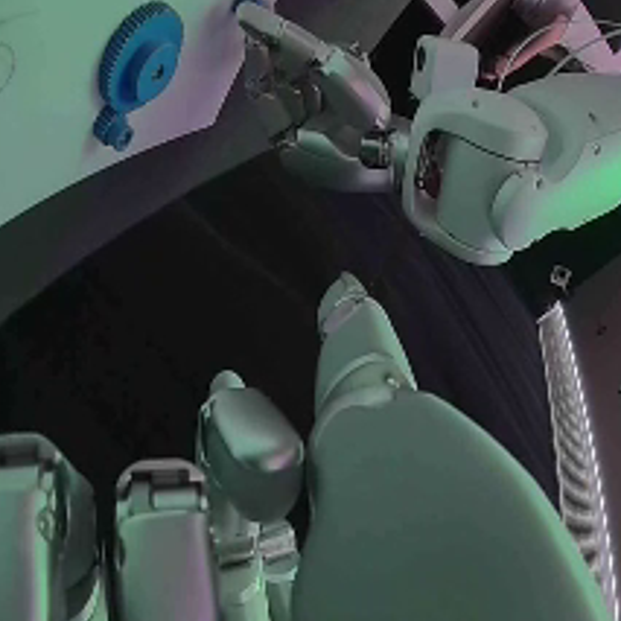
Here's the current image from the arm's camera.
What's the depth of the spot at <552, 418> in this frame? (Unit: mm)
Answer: 2130 millimeters
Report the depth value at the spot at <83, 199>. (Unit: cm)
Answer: 30.3 centimeters
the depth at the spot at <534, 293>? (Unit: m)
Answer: 2.771 meters
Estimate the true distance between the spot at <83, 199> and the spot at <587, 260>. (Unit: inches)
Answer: 127.2 inches
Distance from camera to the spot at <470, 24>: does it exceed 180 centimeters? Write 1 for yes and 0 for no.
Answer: 0
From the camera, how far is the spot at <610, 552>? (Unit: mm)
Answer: 1295 millimeters
